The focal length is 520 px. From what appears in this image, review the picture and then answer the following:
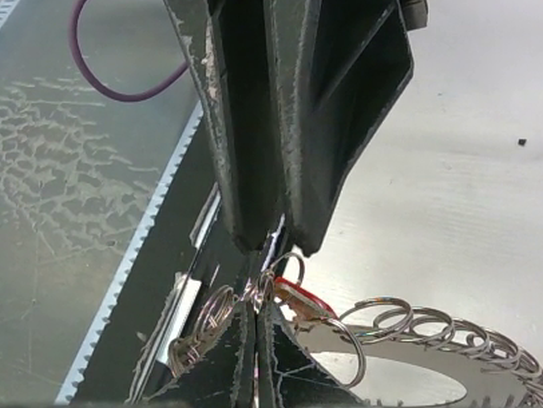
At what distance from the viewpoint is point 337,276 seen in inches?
15.18

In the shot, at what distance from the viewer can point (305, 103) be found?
0.13 m

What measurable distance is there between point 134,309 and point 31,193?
185mm

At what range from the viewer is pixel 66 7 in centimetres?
65.9

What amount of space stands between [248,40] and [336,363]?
25.7 cm

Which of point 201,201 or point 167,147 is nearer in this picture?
point 201,201

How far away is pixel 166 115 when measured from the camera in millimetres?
516

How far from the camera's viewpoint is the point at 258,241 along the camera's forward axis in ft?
0.48

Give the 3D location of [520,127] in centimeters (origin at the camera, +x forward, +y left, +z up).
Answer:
(41.1, -19.3, 5.8)

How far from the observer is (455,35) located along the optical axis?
47.8 cm

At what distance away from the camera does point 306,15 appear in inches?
5.12

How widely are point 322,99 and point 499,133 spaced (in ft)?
1.04

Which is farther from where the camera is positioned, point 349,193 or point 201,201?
point 201,201

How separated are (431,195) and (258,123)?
10.96 inches

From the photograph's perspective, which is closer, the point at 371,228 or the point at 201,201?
the point at 371,228

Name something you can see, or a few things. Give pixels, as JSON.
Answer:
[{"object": "red key", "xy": [306, 301]}, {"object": "ring", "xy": [466, 384]}]

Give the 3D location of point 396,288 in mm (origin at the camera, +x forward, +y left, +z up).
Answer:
(369, -89, -60)

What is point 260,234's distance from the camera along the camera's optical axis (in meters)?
0.15
